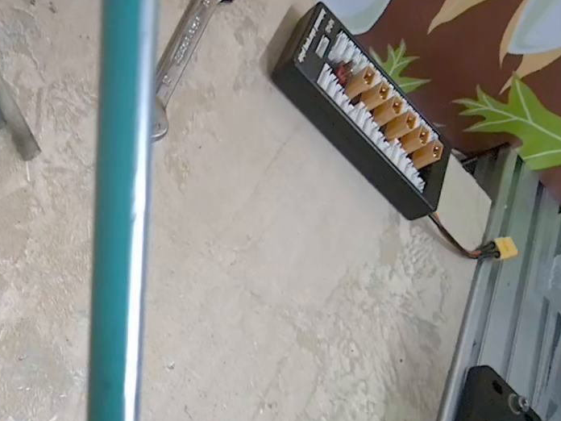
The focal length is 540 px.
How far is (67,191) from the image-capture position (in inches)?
10.10

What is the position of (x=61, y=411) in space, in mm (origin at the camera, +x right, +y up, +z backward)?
(-95, -84, -219)

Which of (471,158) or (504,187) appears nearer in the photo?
(504,187)

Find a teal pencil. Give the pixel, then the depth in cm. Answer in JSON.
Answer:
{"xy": [120, 175], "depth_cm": 6.4}

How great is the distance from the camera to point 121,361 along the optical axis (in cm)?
6.5

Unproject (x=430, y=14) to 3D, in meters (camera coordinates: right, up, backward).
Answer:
(0.106, 0.142, -0.512)

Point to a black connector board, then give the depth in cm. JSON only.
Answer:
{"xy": [370, 110], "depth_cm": 42.1}

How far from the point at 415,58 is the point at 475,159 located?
0.108m

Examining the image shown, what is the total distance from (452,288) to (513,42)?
0.187 m

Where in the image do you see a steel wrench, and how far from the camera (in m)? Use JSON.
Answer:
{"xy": [184, 43], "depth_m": 0.338}

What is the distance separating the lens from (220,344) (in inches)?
11.47

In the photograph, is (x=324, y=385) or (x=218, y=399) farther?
(x=324, y=385)

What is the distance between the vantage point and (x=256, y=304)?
317mm

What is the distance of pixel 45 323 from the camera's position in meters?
0.227

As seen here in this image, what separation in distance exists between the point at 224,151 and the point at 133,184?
0.276m

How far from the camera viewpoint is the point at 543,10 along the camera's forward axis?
48.7 cm

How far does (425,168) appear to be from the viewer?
1.450 ft

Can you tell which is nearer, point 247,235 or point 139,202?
point 139,202

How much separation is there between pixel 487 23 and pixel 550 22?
3.9 centimetres

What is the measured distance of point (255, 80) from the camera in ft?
1.242
